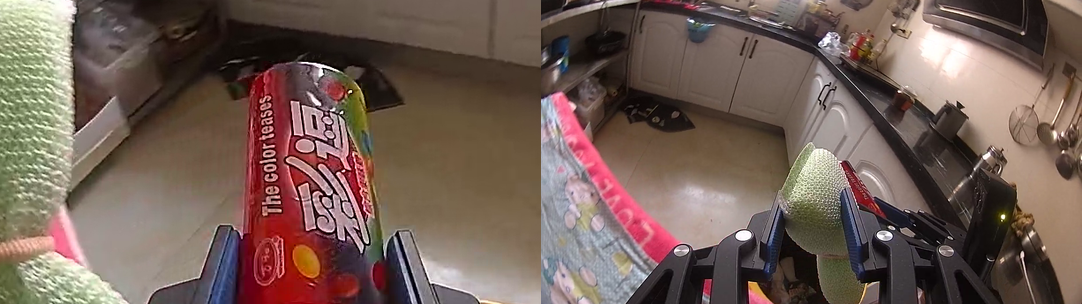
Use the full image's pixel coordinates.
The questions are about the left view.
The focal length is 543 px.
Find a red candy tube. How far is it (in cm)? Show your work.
Location: (315, 212)
Edge pixels: (244, 237), (382, 237)
Size in pixels = 382 - 244 = 138 px
True size ≈ 3.0 cm
Distance = focal length × true size / size in pixels = 543 × 3.0 / 138 = 11.8 cm
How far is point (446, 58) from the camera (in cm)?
147.0
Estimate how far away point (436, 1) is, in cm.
138.0
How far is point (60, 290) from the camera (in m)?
0.10
